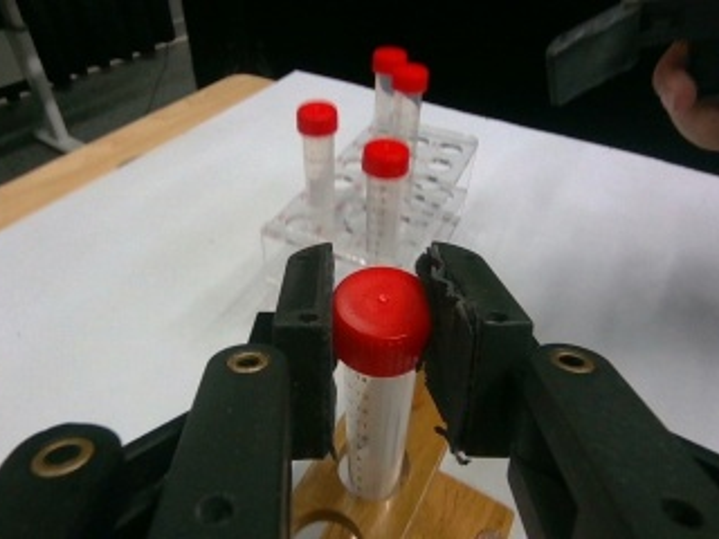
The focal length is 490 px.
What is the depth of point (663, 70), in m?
0.207
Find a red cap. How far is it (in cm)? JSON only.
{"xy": [385, 156], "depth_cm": 21.2}
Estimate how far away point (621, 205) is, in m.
0.408
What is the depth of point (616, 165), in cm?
45.6
